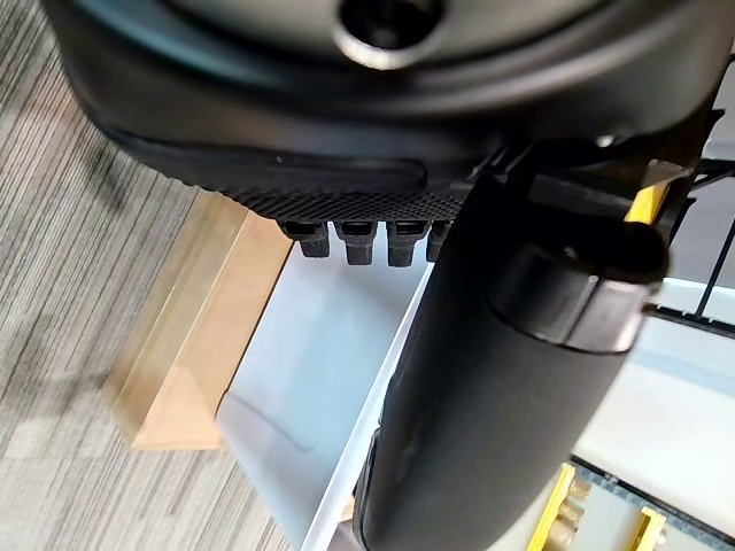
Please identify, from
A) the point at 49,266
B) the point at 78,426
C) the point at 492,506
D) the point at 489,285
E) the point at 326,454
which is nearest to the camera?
the point at 489,285

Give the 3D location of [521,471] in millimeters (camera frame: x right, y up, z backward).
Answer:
(30, -38, -76)

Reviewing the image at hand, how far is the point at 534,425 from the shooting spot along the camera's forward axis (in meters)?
0.07

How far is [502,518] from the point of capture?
0.09 m

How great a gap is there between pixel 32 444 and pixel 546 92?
85.7 cm

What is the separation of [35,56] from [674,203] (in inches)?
46.53

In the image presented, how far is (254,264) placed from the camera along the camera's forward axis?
1.920ft

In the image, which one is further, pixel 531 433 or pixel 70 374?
pixel 70 374

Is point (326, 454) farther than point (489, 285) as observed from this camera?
Yes

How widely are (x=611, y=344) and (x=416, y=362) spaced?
37 millimetres

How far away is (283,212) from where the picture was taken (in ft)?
0.35

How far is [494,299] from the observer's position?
0.06m

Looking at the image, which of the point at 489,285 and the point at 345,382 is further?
the point at 345,382

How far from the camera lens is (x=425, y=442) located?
0.08 meters

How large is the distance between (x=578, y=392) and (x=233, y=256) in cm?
57.0

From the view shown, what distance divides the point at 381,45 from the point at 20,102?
66.7 cm

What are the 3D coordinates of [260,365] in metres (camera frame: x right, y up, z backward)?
(-0.207, -0.122, -0.582)

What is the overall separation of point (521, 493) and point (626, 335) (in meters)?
0.04

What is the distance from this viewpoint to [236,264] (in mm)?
563

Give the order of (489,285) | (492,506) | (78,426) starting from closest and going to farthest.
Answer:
(489,285), (492,506), (78,426)

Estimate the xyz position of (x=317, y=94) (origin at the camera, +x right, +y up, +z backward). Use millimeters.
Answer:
(-9, 27, -47)

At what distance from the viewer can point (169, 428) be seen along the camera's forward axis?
56.1 cm

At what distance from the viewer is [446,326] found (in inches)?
2.73
